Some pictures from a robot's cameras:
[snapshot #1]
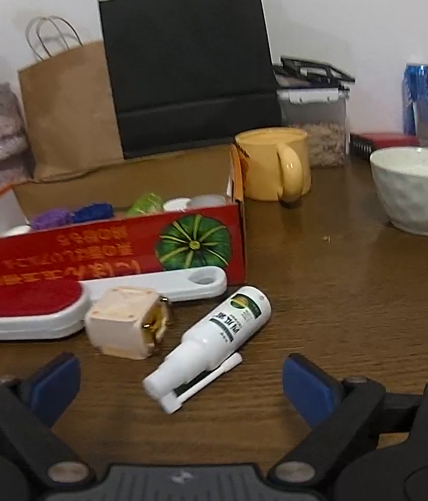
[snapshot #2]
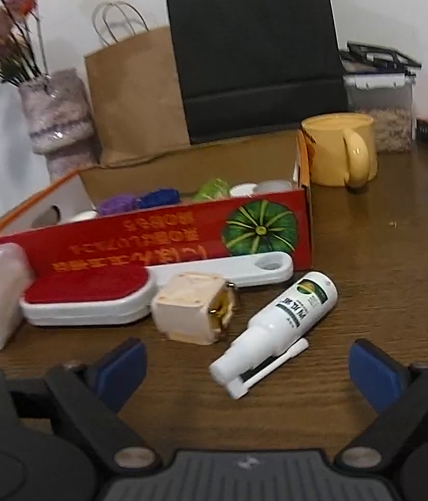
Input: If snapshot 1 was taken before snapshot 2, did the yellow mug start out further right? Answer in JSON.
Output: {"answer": "no"}
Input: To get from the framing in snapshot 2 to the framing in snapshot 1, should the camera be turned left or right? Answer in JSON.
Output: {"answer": "right"}
